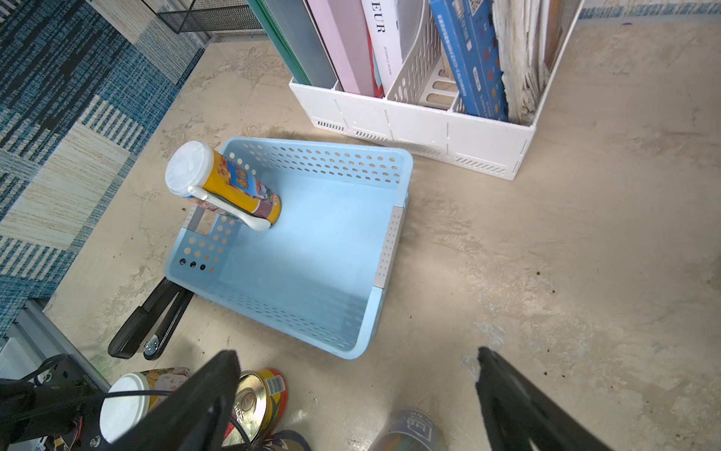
**What planar move lines the claw up with the can @ column 261, row 393, no forward motion (metres)?**
left: 0.109 / down: 0.202

**How much approach distance remains between the fingertips and the can @ column 261, row 393 (metres)? Leave out the unit.**
0.113

